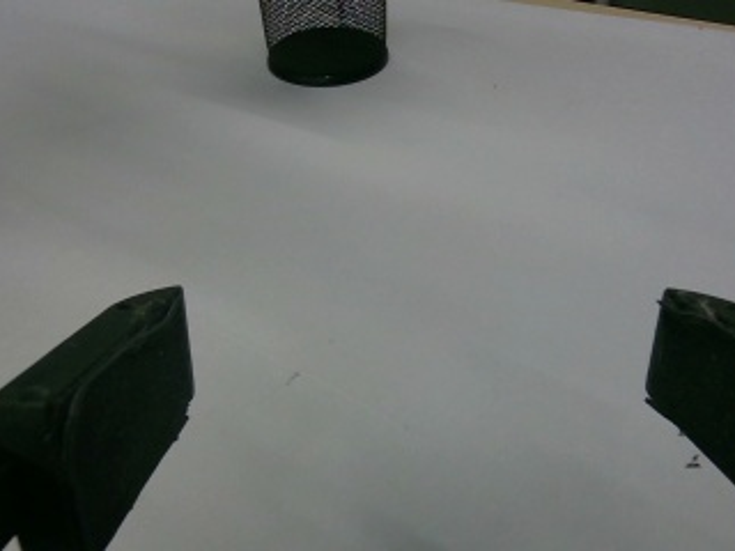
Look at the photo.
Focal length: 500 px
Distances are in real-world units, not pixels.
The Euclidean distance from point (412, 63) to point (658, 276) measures 0.218 m.
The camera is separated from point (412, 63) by 0.336 m.
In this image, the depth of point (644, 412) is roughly 0.158 m.
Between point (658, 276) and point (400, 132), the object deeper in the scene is point (400, 132).
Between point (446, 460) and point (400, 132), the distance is 0.186 m.
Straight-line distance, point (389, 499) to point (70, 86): 0.333 m.
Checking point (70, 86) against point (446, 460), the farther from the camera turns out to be point (70, 86).
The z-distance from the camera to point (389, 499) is 0.143 m.
